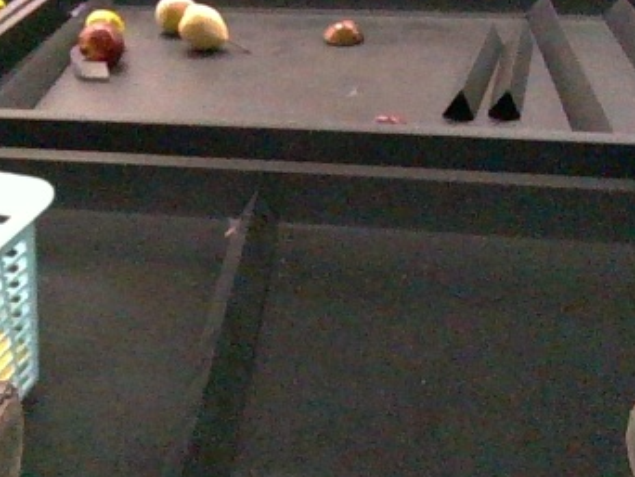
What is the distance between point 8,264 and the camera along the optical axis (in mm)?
542

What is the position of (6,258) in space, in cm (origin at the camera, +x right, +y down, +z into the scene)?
(-23.2, 1.5, 53.5)

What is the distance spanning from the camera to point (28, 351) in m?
0.613

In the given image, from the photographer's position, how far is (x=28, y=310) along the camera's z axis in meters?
0.596

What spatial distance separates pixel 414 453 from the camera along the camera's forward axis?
60.7 cm

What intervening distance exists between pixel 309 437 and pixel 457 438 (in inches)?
4.86

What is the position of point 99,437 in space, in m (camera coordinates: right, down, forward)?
(-0.183, 0.167, 0.606)

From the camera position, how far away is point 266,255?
805mm

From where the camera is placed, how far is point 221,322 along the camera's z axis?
24.88 inches

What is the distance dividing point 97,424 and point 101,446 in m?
0.025

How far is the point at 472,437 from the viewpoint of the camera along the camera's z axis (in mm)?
624

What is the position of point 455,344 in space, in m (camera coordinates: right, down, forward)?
(0.133, 0.103, 0.725)

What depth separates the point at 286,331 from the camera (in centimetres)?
73.3

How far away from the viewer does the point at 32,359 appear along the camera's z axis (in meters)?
0.623
